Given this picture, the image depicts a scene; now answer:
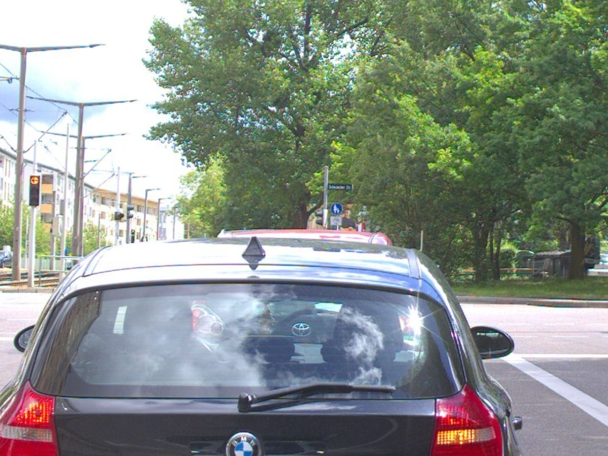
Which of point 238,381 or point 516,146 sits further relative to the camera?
point 516,146

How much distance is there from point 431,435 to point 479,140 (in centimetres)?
5873

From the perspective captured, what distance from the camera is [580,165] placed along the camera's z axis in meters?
65.2

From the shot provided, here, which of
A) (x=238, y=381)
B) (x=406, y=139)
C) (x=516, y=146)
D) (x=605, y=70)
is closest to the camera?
(x=238, y=381)

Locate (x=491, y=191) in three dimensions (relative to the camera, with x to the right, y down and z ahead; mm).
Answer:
(6384, -1254, 67812)

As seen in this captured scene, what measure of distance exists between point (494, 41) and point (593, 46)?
1266cm

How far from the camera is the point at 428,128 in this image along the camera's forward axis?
212 feet

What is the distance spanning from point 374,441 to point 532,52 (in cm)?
6260

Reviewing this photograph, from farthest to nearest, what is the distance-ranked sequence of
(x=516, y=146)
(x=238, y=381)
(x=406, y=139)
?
(x=406, y=139), (x=516, y=146), (x=238, y=381)

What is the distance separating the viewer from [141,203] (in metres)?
66.5

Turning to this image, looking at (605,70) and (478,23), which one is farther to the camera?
(478,23)

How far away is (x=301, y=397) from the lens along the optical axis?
5374 mm

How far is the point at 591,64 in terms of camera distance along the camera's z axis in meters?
58.1

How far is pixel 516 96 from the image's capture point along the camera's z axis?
6530 cm

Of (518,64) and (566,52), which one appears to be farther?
(518,64)

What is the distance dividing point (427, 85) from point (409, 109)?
5.14ft

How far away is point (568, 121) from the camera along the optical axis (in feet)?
186

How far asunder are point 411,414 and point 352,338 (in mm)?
1255

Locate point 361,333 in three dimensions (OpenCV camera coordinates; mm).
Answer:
(195, 356, 6767)

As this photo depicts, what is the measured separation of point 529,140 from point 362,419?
5764 centimetres

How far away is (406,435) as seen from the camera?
5372 millimetres

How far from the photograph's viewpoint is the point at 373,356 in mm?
5732

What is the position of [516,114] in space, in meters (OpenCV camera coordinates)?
(6.83, -3.61, 63.82)
